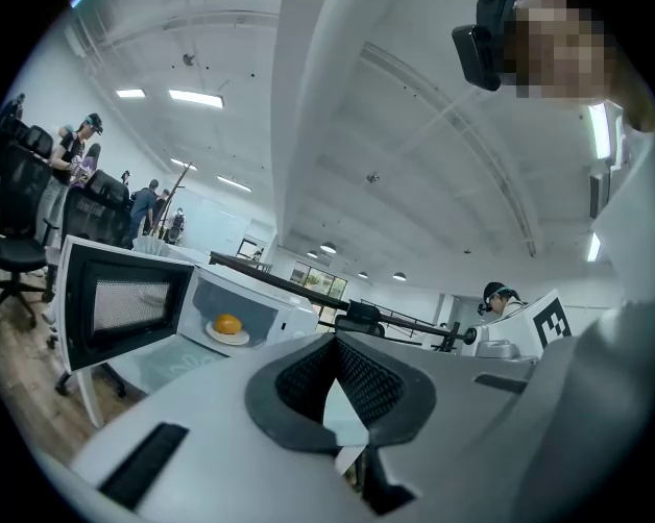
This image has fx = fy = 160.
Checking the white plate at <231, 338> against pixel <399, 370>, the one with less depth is pixel <399, 370>.
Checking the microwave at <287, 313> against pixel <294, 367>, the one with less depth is pixel <294, 367>.
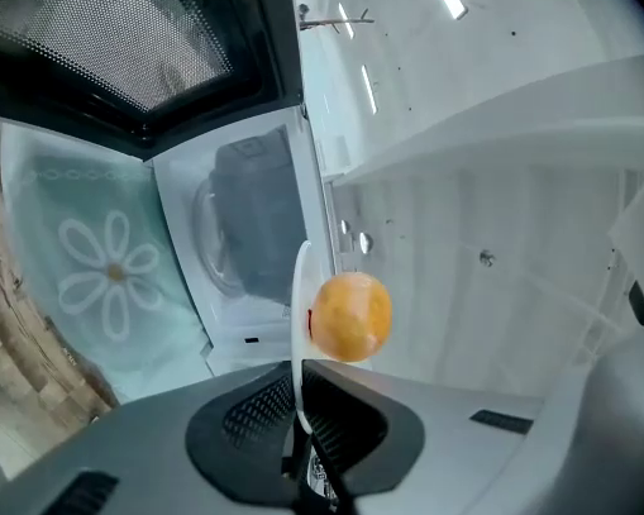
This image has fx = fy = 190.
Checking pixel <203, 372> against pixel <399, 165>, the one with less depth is pixel <203, 372>.
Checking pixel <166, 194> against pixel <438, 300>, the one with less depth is pixel <166, 194>.
